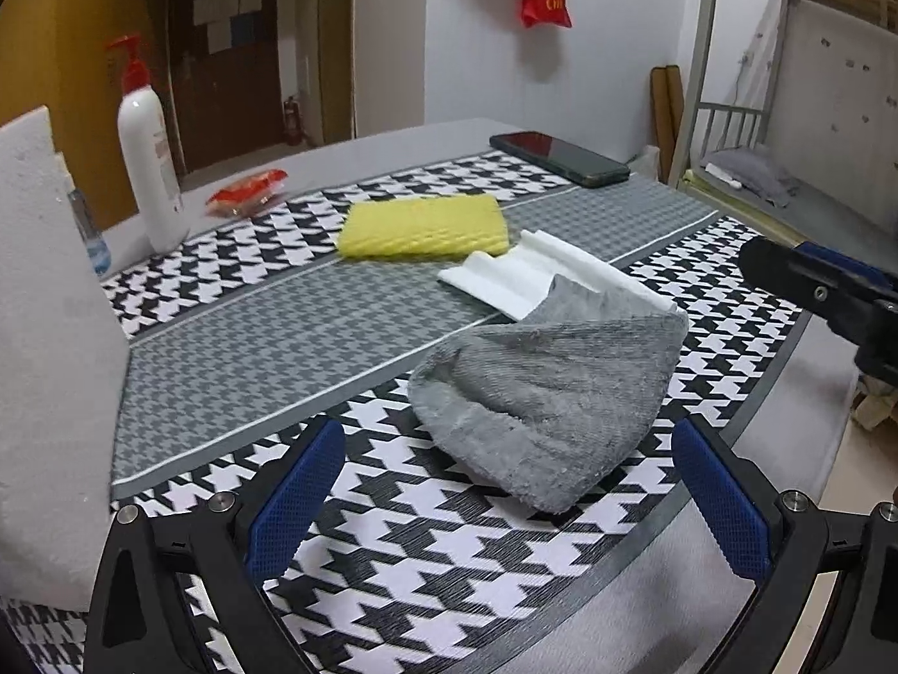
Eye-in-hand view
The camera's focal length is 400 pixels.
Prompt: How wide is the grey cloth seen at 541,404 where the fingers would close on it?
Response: My estimate is 64 mm.

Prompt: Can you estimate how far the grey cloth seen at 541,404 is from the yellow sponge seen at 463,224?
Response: The distance is about 158 mm.

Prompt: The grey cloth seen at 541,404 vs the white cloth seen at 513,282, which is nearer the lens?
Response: the grey cloth

